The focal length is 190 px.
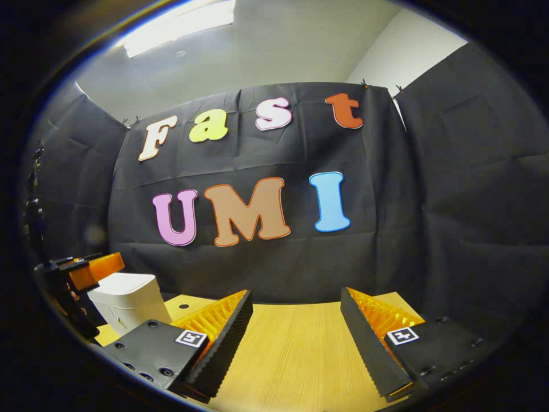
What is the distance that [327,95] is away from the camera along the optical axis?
0.874 meters

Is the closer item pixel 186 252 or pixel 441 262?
pixel 441 262

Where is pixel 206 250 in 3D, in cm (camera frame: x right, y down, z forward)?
(-32.2, 22.9, 82.3)

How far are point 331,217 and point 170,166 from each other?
85.5cm

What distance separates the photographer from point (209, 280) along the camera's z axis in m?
0.815

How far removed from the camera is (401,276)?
25.79 inches

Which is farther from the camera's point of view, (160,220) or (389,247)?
(160,220)

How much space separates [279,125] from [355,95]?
52.9 centimetres

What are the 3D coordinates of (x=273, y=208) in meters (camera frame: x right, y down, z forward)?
(-0.006, 0.010, 0.792)

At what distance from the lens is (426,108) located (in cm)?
57.8

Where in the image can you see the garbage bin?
(127,300)

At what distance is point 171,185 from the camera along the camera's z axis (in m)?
0.871

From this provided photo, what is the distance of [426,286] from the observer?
604 mm

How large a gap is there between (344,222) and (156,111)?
4.316ft

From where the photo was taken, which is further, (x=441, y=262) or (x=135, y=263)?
(x=135, y=263)

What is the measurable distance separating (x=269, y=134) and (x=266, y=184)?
29.4 cm

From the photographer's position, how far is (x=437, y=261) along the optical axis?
0.568 meters

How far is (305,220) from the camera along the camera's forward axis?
2.520 ft
